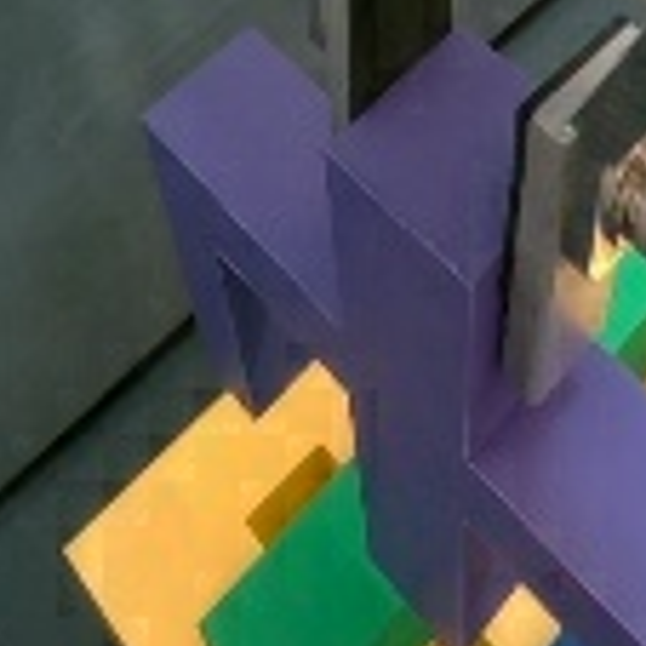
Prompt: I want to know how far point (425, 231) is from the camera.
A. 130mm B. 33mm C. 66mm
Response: A

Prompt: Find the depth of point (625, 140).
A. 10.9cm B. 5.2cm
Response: A

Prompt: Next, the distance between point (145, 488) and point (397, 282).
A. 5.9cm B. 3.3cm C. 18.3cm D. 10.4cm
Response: C

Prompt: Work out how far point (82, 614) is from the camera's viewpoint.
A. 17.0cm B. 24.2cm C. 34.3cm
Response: C

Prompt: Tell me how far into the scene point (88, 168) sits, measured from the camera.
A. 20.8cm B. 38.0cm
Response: B

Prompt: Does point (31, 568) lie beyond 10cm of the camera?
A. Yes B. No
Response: A

